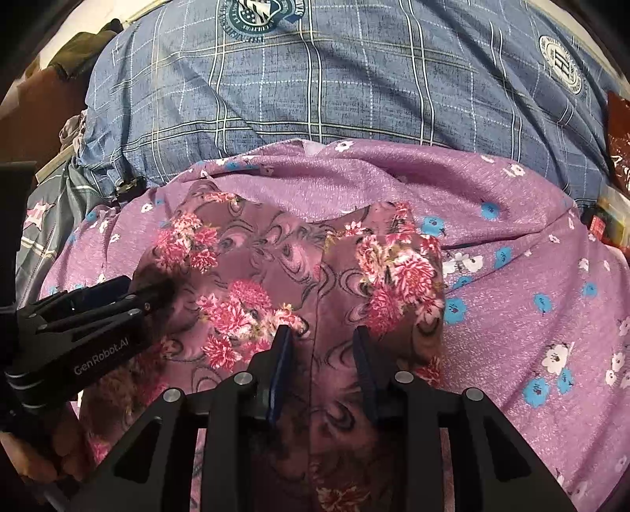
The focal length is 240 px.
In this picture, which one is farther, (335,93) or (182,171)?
(182,171)

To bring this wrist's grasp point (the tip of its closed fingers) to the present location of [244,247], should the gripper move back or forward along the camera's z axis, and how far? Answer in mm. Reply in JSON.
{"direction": "forward", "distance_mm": 30}

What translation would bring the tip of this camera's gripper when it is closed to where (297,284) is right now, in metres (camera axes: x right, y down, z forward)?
(-0.014, -0.028, 0.008)

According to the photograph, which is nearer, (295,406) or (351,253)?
(295,406)

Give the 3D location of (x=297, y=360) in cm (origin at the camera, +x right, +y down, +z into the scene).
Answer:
(-1.1, 4.4, 11.2)

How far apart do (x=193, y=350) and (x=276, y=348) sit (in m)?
0.056

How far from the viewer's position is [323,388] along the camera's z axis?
10.1 cm

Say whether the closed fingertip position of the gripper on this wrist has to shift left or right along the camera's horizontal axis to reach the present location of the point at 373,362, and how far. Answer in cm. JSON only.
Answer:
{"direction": "right", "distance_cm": 2.0}

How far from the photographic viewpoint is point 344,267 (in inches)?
5.40

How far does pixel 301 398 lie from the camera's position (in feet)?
0.324

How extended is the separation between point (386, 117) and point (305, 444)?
353 mm

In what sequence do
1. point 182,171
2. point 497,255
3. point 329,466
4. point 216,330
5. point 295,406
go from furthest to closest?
point 182,171 → point 497,255 → point 216,330 → point 295,406 → point 329,466

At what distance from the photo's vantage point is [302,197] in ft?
0.842

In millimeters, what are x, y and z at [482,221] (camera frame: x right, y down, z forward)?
(164, -49, 202)

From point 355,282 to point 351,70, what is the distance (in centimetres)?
30.2

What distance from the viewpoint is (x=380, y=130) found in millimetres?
286

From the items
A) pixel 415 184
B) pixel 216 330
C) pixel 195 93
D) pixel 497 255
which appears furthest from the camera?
pixel 195 93

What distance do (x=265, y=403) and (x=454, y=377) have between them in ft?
0.389

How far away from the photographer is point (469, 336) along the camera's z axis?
14.1 cm

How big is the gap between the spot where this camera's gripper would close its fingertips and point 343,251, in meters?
0.051

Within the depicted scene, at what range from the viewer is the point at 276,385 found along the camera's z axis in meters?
0.076

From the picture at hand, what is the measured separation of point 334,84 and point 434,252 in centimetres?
28.9

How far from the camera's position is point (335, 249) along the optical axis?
14.4 cm

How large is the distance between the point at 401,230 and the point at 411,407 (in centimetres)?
10.1

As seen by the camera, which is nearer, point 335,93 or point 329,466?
point 329,466

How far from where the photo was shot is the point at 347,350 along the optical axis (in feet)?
0.373

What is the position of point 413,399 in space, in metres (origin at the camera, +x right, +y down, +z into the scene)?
(0.029, 0.041, 0.064)
